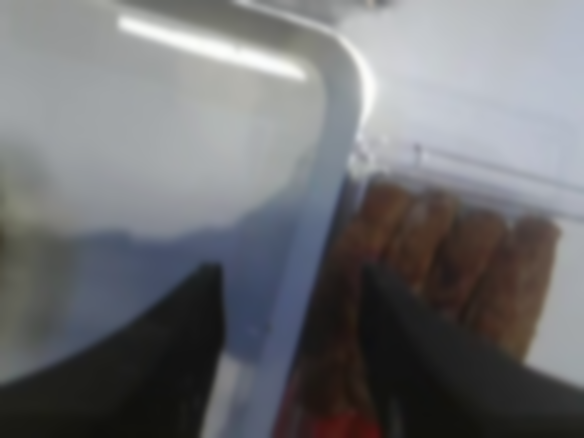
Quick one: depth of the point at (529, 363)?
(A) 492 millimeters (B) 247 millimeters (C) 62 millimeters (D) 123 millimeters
B
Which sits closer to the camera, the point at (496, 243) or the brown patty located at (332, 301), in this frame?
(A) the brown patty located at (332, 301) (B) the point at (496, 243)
A
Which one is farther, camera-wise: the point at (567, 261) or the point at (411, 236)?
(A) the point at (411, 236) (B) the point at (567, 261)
B
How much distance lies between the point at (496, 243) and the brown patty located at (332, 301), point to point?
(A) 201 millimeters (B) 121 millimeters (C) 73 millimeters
C
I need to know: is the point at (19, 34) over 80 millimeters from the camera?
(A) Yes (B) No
A
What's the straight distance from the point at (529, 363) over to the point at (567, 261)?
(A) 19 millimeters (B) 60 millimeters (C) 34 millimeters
B
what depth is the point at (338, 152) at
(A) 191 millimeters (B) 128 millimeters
A
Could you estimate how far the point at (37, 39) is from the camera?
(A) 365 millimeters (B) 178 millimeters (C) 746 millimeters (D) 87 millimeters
B
